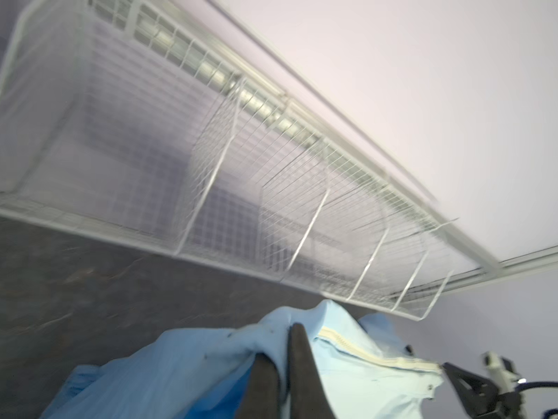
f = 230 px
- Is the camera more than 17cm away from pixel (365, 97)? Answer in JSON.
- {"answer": true}
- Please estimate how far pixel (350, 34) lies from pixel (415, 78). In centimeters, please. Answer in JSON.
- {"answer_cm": 8.8}
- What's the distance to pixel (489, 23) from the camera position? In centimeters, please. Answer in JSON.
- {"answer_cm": 21.3}
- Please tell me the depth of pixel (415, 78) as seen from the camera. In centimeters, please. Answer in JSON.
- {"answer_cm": 25.4}
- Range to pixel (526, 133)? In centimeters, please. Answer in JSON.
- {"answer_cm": 31.3}
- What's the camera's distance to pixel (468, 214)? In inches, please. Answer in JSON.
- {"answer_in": 18.6}
